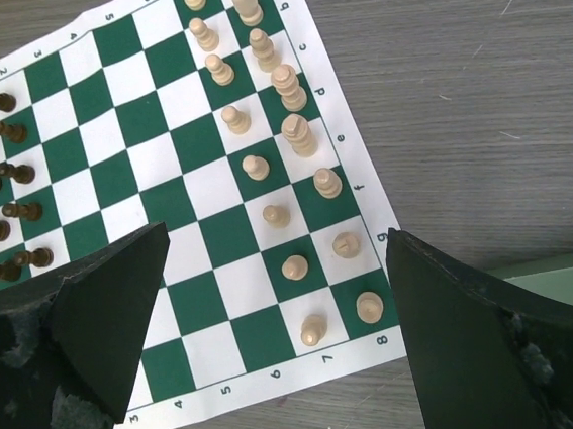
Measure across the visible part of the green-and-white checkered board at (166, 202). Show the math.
Actual span ≈ 33.5 cm
Endpoints: (87, 12), (250, 402)
Apparent span = sqrt((250 - 87)^2 + (402 - 12)^2) = 423 px
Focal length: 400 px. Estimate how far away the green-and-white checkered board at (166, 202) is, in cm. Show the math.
Depth = focal length * actual span / apparent span = 400 * 33.5 / 423 = 31.7 cm
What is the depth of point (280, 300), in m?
0.27
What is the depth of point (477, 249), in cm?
24.7
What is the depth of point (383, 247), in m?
0.26
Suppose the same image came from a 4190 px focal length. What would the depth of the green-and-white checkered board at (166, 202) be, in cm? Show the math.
Depth = focal length * actual span / apparent span = 4190 * 33.5 / 423 = 331.8 cm
